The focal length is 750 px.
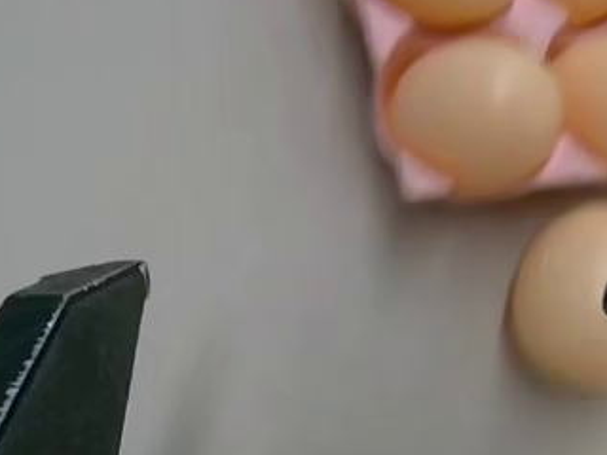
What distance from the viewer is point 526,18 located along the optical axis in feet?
0.699

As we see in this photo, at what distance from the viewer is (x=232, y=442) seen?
0.178 meters

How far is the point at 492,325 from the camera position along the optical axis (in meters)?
0.209

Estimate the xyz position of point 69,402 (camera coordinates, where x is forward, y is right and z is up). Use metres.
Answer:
(0.072, -0.022, -0.017)

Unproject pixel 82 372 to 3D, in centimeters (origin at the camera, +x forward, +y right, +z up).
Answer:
(7.6, -2.2, -1.5)

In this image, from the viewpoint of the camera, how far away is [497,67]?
198 mm

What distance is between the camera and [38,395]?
6.6 cm

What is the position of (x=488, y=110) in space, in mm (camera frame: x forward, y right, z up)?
(193, 48, 30)

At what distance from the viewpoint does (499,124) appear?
19.1 cm

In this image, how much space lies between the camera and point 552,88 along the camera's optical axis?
202 millimetres

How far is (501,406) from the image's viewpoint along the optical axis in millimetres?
198

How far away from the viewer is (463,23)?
0.669 ft
